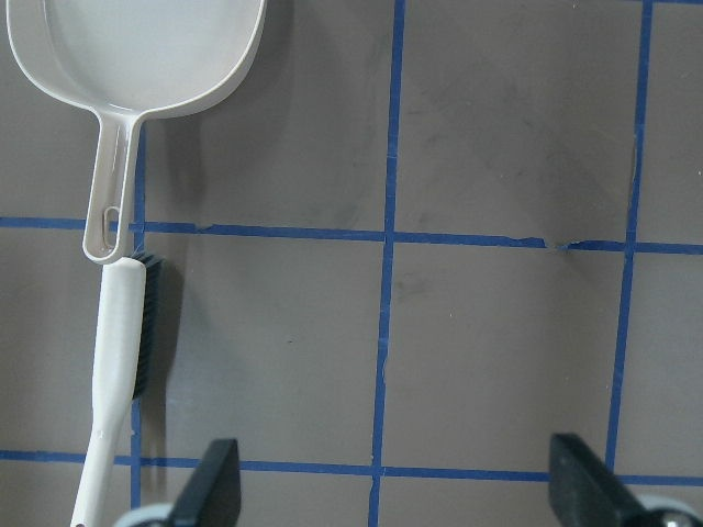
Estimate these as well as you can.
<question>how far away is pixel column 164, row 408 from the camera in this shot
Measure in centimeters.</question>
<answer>About 51.1 cm</answer>
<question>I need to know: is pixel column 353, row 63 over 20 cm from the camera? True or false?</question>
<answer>True</answer>
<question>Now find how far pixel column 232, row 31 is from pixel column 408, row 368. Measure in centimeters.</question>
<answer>About 36.7 cm</answer>
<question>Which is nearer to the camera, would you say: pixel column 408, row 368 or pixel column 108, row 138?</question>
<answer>Pixel column 108, row 138</answer>
